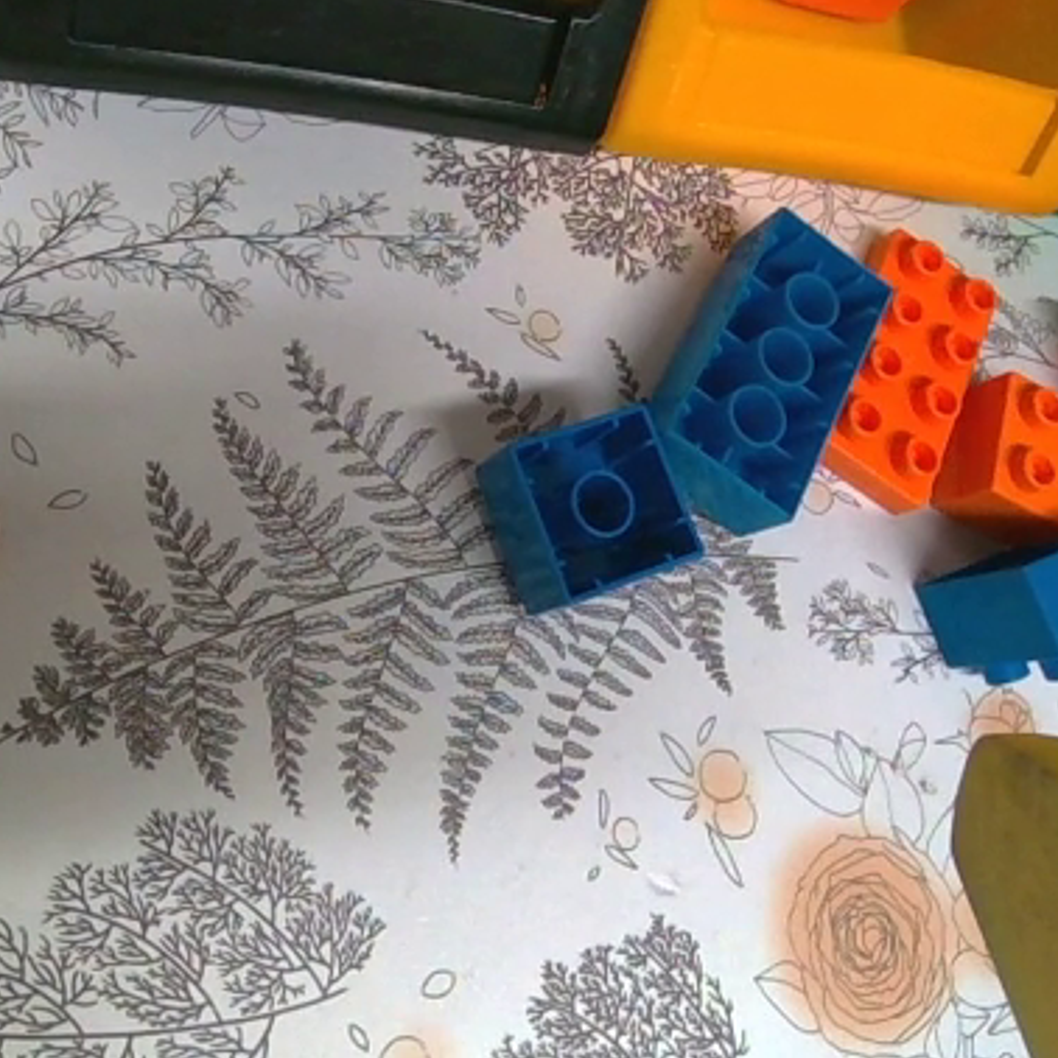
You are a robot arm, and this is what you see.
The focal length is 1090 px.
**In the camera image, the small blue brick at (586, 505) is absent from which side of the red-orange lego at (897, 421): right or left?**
Right.

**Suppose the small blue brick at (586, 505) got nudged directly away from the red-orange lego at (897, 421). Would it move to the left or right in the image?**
Left.

